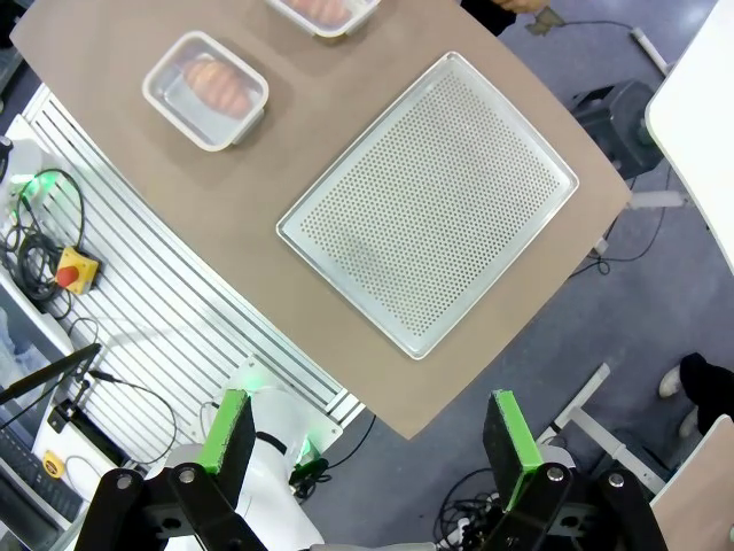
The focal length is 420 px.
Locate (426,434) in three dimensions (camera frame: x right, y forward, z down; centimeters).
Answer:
(24.2, 163.9, 62.6)

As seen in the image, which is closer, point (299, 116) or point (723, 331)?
point (299, 116)

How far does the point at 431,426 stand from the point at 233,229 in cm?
130.9

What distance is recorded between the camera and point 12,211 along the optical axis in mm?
670

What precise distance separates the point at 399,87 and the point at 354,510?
1705 mm

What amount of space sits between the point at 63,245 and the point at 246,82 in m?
0.550

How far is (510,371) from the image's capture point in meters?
1.593

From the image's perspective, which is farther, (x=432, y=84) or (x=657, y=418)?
(x=657, y=418)

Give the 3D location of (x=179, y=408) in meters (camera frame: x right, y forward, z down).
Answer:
(-0.398, 0.790, 0.263)

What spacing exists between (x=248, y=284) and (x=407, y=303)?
25.0 centimetres

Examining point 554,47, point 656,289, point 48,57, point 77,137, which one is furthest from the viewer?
point 656,289

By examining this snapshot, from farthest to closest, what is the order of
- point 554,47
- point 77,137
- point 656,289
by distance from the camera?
point 656,289
point 554,47
point 77,137

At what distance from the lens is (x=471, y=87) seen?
604 mm

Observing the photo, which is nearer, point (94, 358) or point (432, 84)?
point (432, 84)

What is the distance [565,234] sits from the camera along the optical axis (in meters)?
0.643

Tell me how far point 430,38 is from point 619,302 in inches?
58.36

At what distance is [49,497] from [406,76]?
1265 mm

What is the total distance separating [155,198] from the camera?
1.975ft

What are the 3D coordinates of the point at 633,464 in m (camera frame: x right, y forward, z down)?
(0.886, 1.090, 0.602)

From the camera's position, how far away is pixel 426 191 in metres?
0.622

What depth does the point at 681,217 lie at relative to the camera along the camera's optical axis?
1542mm

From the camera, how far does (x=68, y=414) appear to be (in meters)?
0.735

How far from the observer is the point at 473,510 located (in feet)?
5.491
